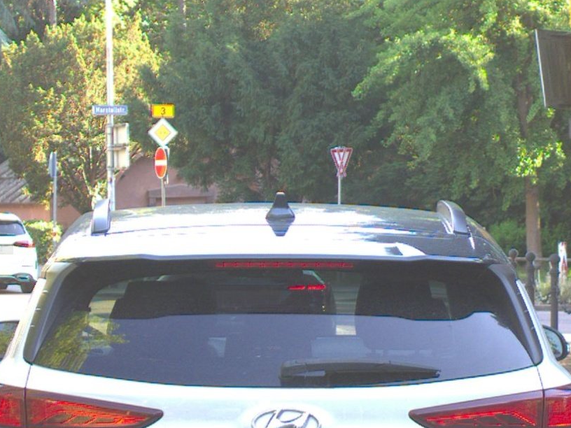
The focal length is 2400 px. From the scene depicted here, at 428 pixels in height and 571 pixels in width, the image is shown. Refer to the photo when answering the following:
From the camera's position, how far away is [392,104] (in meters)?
60.2

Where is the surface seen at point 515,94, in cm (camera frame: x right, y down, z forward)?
(542, -280, 5662)

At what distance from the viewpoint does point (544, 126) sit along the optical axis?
195ft

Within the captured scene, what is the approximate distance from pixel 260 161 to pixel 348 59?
4.01 metres

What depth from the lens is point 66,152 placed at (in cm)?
6685

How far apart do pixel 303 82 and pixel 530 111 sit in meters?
6.16

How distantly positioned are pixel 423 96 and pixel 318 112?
260 cm

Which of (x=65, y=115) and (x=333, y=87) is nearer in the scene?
(x=333, y=87)

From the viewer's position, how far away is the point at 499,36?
184ft

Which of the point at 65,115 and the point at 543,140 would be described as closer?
the point at 543,140

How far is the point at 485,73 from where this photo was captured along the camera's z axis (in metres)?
57.4

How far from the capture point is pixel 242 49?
60069 millimetres

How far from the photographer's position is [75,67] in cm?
6794

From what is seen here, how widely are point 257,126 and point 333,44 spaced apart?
9.89 ft

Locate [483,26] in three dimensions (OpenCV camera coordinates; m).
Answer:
(4.78, -4.48, 57.82)

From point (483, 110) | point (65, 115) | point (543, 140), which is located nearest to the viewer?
point (543, 140)

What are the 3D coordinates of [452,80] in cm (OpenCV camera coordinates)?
(401, -321, 5771)

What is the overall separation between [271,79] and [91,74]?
8766 millimetres

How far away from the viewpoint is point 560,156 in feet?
188

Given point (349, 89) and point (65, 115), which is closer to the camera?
point (349, 89)

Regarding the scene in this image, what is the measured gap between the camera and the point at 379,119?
59.6m

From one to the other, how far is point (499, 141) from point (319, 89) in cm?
461

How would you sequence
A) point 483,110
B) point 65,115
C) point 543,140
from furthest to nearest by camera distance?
point 65,115 > point 483,110 > point 543,140
